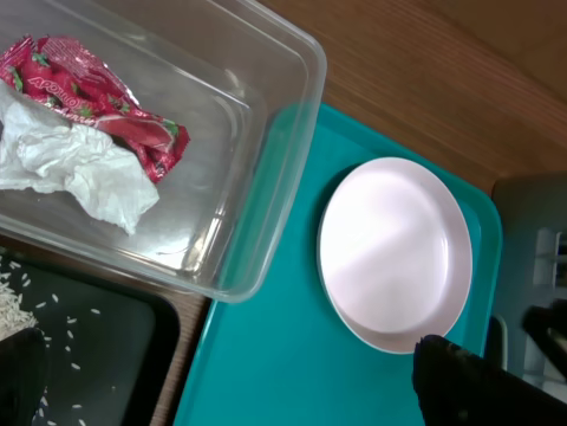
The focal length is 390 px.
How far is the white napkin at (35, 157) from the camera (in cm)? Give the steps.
Actual span ≈ 5.7 cm
Edges: (14, 188), (62, 118)
Apparent span = √((62 - 14)² + (188 - 118)²) = 85 px
Depth = focal length · actual span / apparent span = 390 · 5.7 / 85 = 26.2 cm
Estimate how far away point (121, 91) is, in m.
0.28
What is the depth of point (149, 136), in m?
0.28
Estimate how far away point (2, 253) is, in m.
0.27
